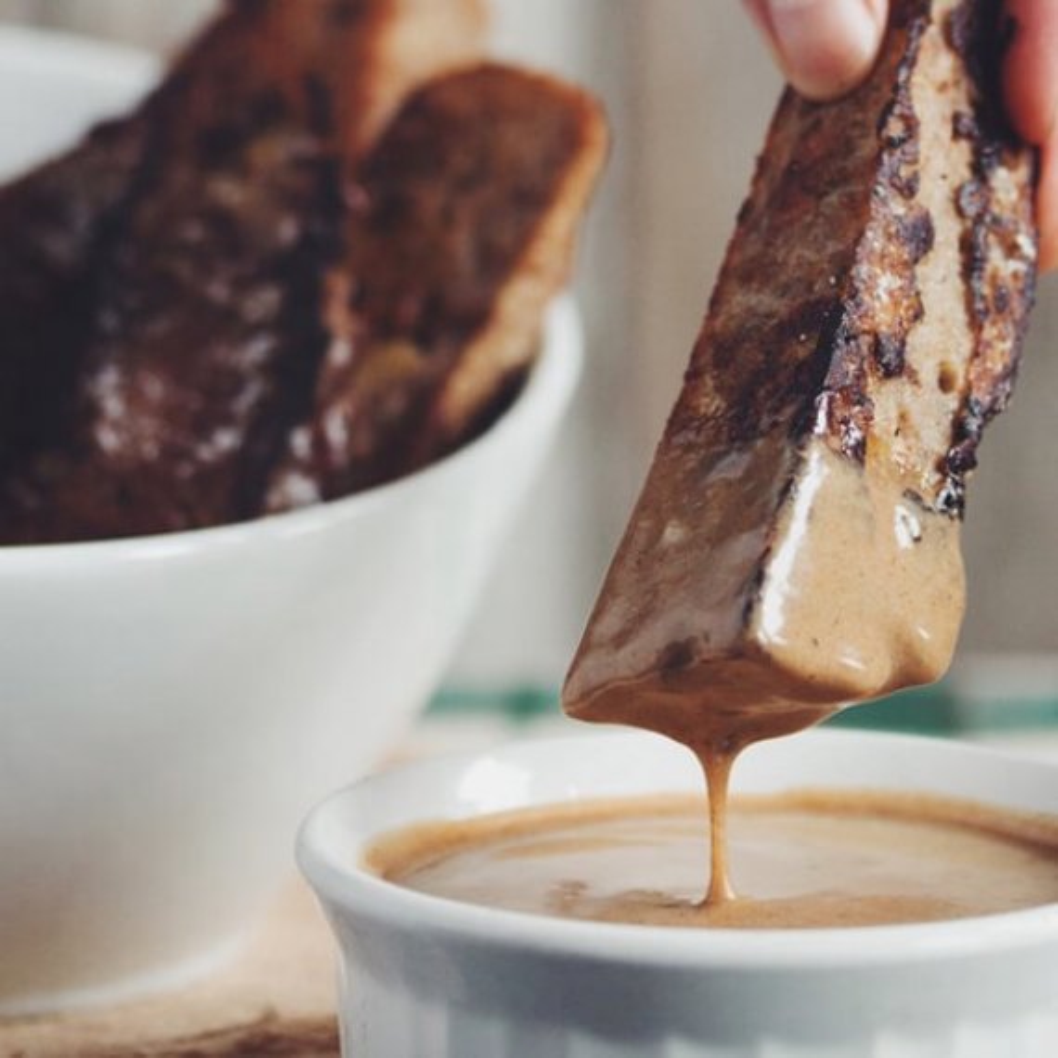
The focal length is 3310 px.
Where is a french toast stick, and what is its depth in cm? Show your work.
Position in the image: (444, 275)
Endpoints: (325, 498), (541, 78)
Size in pixels = √((541 - 325)² + (498 - 78)²) = 472 px
Physical size ≈ 5.0 cm
Distance from the camera = focal length · physical size / size in pixels = 3310 · 5.0 / 472 = 35.1 cm
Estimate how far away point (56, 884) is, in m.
0.30
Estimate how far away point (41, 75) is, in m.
0.40
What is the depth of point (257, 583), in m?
0.30
